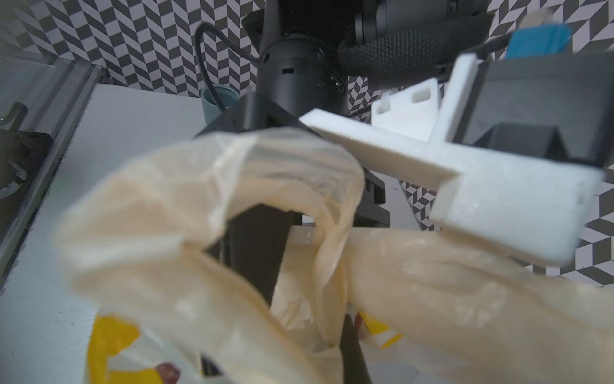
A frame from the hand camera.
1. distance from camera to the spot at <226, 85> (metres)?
0.539 m
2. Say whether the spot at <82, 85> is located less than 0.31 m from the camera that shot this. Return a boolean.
false
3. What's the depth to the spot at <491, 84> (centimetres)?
6.6 cm
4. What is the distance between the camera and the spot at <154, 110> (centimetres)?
48.4 cm
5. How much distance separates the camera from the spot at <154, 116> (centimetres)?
47.6 cm
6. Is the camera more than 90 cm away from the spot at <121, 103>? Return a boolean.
false
